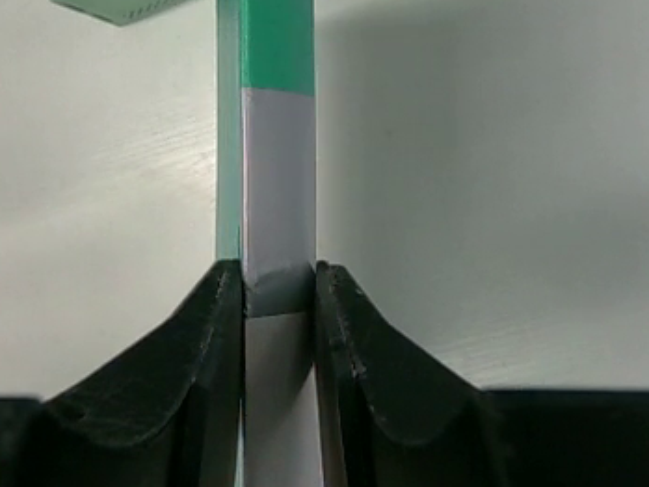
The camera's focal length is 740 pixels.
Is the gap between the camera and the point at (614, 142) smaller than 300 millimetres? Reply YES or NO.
NO
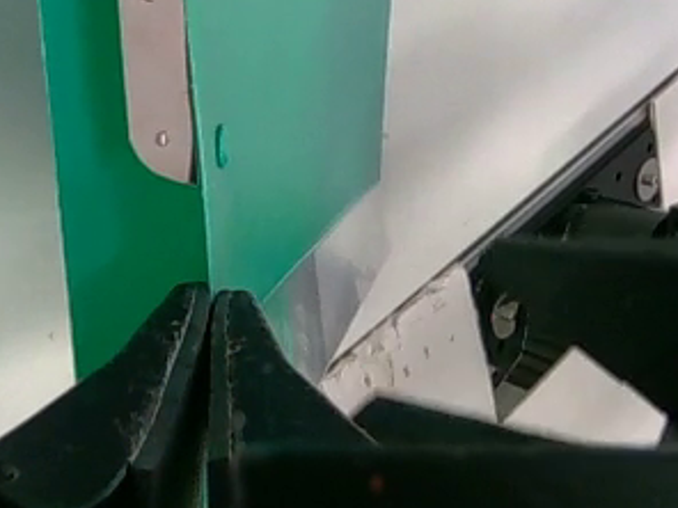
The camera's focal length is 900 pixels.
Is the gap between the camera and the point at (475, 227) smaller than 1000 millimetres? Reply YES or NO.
YES
